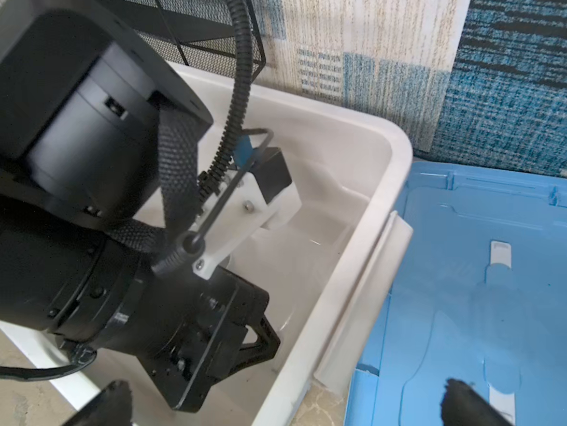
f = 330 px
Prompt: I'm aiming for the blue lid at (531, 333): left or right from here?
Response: right

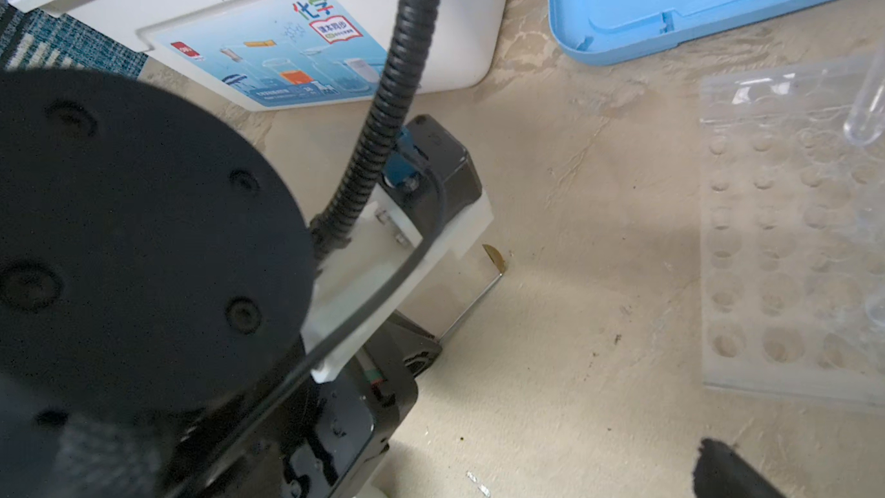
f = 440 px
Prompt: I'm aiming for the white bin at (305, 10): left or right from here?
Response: left

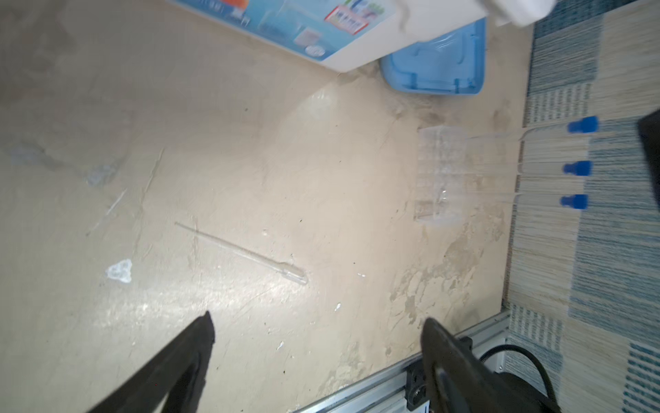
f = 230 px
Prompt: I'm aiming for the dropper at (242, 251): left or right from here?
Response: left

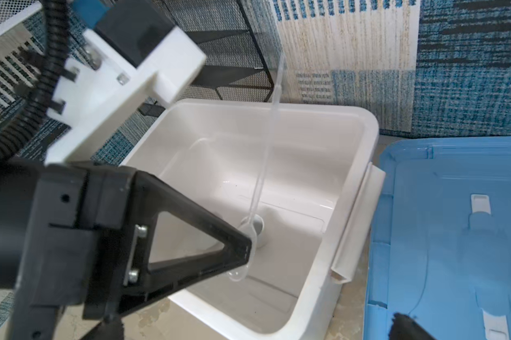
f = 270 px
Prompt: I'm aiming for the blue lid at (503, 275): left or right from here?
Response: right

